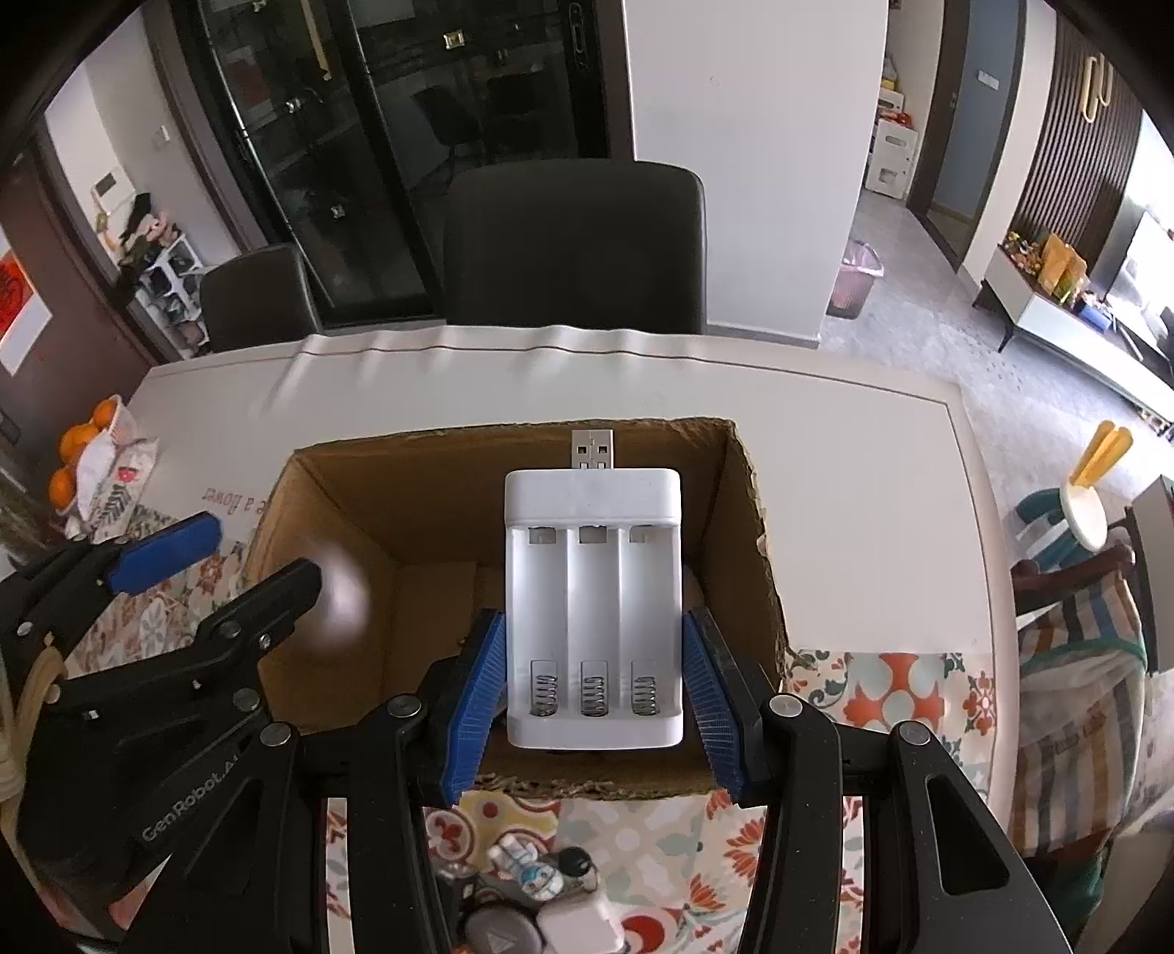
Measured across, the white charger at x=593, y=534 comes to 4.7 centimeters.
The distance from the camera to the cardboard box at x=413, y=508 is 25.2 centimeters.
